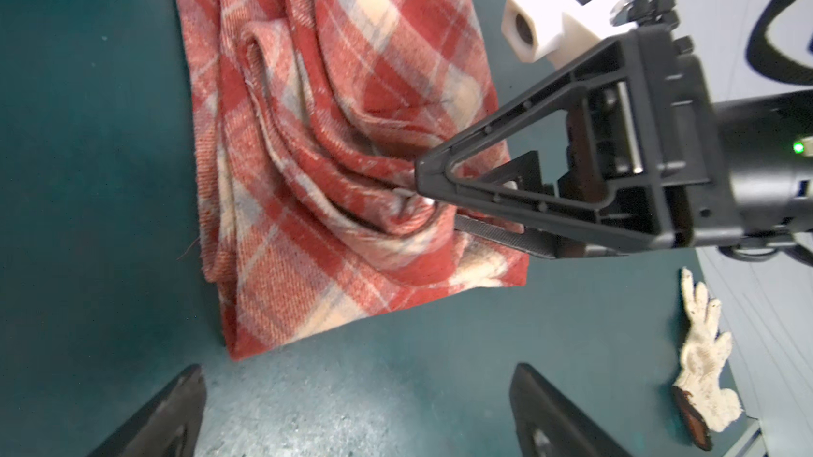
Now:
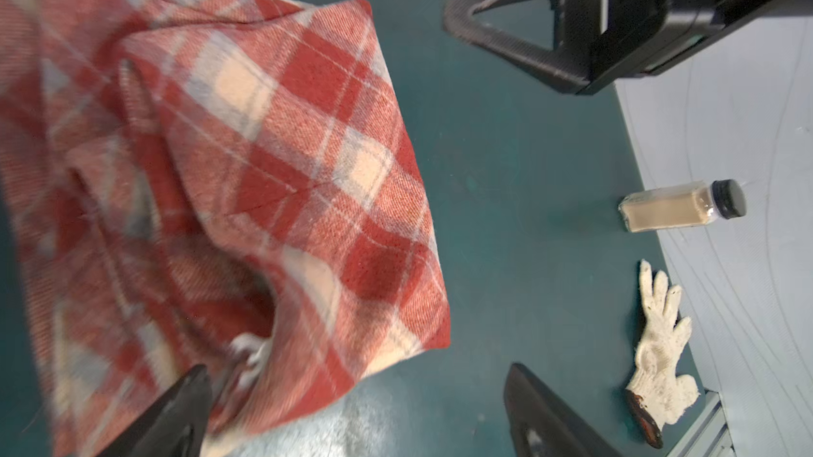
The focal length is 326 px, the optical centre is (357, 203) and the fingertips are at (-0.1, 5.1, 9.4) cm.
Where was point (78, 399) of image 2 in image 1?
[240, 226]
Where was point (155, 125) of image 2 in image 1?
[310, 20]
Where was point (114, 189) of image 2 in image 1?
[278, 60]
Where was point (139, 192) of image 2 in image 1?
[294, 72]
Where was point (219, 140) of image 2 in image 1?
[354, 46]
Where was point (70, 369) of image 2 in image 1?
[234, 200]
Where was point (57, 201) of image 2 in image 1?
[222, 70]
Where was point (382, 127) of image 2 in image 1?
[478, 70]
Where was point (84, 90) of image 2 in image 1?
out of view
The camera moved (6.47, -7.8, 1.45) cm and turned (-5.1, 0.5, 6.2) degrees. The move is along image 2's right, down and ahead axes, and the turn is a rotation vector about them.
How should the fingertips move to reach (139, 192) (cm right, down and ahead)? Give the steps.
In image 1: (294, 72)
Lens distortion: small
Without the rotation = (294, 72) rotated by (5.1, -0.5, -6.2) degrees = (272, 45)
Parallax in y = 45 - 192 = -147 px
Pixels from centre = 45 - 203 = -158 px
Depth = (focal length * move down - pixels from centre * move ahead) / parallax = (326 * (-7.8) - (-158) * 1.45) / (-147) = (-2542.8 - (-229.1)) / (-147) = -2313.7 / (-147) = 15.7 cm
Right of the camera = (x - centre x) * depth / focal length = (139 - 357) * 15.7 / 326 = -10.5 cm
Down from the camera = (y - centre y) * depth / focal length = (192 - 203) * 15.7 / 326 = -0.5 cm
Offset = (right, down, depth) - fingertips = (-10.5, -0.5, 15.7) - (-0.1, 5.1, 9.4) = (-10.4, -5.6, 6.3) cm
Between the fingers? no
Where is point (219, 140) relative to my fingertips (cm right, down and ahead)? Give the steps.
In image 1: (354, 46)
Lens distortion: small
Without the rotation = (354, 46) rotated by (5.1, -0.5, -6.2) degrees = (332, 10)
Parallax in y = 10 - 140 = -130 px
Pixels from centre = 10 - 203 = -193 px
Depth = (focal length * move down - pixels from centre * move ahead) / parallax = (326 * (-7.8) - (-193) * 1.45) / (-130) = (-2542.8 - (-279.85)) / (-130) = -2262.95 / (-130) = 17.4 cm
Right of the camera ≈ -7.4 cm
Down from the camera ≈ -3.2 cm
Offset = (right, down, depth) - fingertips = (-7.4, -3.2, 17.4) - (-0.1, 5.1, 9.4) = (-7.3, -8.3, 8.0) cm
Between the fingers? no
